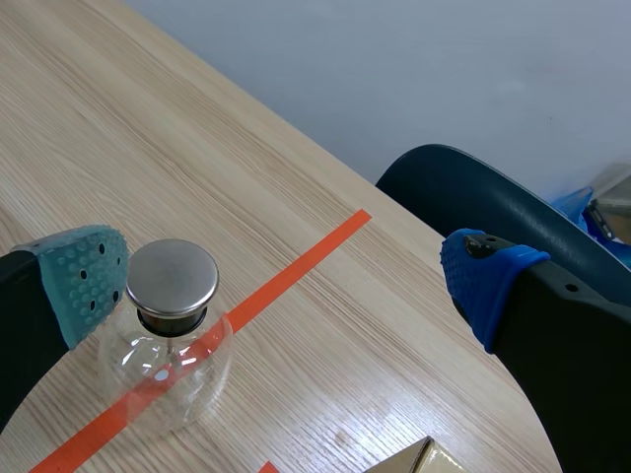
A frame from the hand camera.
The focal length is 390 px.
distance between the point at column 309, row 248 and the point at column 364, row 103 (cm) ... 71.6
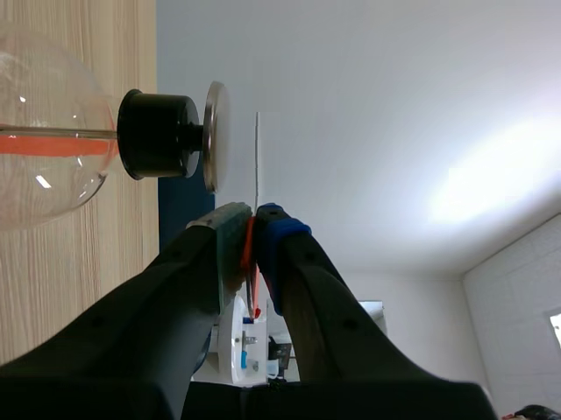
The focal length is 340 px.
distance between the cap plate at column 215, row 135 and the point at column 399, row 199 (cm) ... 179.1
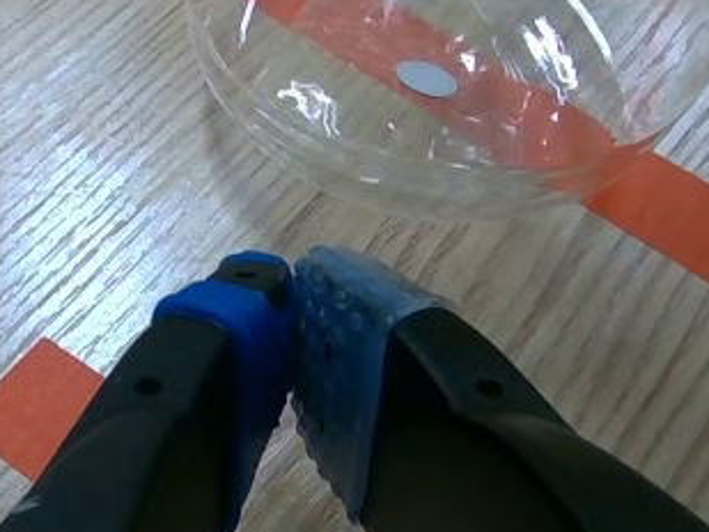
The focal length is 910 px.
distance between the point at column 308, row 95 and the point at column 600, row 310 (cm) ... 6.7
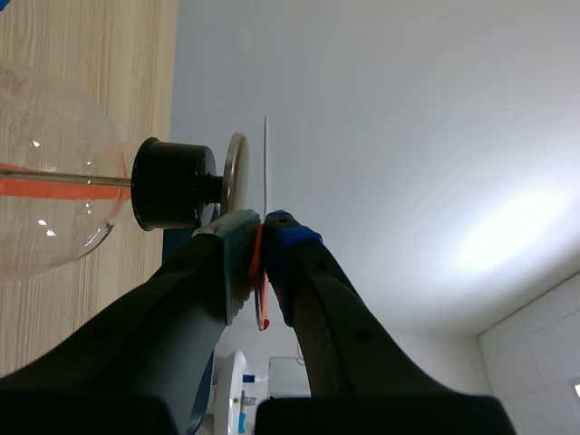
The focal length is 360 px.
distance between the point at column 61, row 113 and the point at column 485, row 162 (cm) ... 139.7
